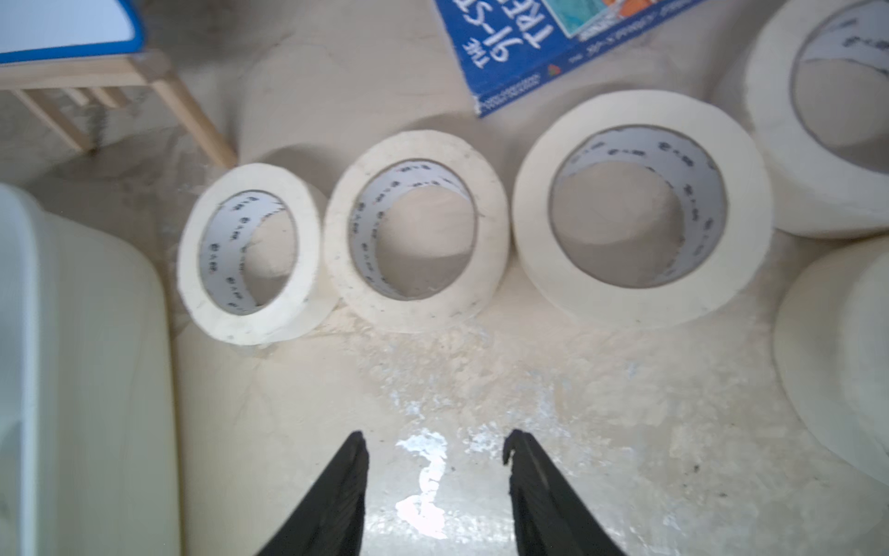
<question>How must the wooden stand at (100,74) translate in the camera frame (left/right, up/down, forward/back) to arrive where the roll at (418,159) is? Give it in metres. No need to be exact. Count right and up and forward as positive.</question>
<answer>(+0.20, -0.05, +0.00)</answer>
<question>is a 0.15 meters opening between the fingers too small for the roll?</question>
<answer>No.</answer>
